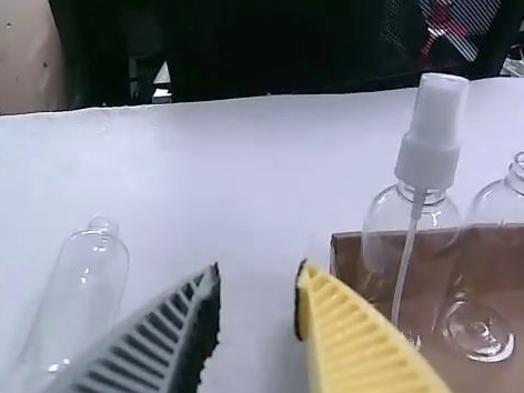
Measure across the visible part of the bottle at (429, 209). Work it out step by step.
True size ~ 3.7 cm
Edges: (375, 197), (460, 216)
Size in the image = sqrt((460 - 375)**2 + (216 - 197)**2) = 87 px
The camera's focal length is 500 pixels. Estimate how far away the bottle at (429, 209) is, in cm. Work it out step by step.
Distance = focal length * true size / size in the image = 500 * 3.7 / 87 = 21.3 cm
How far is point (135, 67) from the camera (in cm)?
187.0
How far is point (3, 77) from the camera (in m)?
1.016
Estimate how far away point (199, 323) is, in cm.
10.9
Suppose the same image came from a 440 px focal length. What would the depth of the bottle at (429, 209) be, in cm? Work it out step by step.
Distance = focal length * true size / size in the image = 440 * 3.7 / 87 = 18.7 cm
